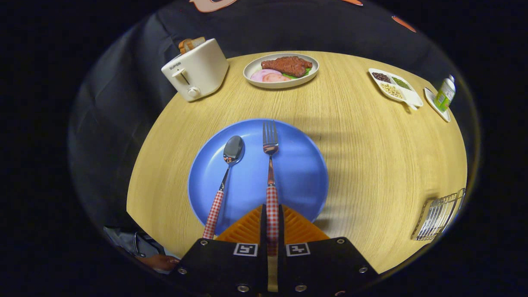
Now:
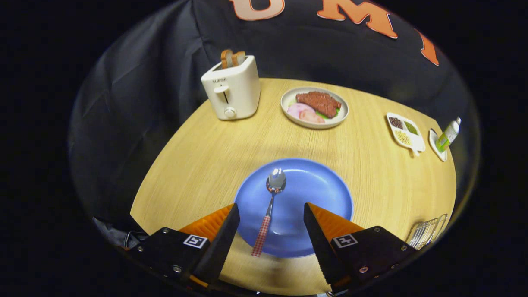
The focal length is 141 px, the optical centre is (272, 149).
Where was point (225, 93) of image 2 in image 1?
[184, 76]
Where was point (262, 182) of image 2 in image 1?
[220, 151]
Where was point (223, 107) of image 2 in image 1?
[186, 89]
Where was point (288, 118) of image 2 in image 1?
[252, 84]
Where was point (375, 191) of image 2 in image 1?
[365, 151]
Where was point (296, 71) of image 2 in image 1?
[265, 44]
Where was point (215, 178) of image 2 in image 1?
[181, 158]
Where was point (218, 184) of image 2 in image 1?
[183, 163]
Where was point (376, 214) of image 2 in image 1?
[372, 186]
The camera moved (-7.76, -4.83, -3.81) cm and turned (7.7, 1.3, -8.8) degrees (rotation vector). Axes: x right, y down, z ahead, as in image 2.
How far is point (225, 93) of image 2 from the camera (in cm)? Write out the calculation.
Same point in image 1: (184, 76)
Lens distortion: too large to triangulate
Depth by eye ~ 31.7 cm
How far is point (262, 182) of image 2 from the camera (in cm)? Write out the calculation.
Same point in image 1: (220, 151)
Lens distortion: too large to triangulate
Depth by eye ~ 26.1 cm
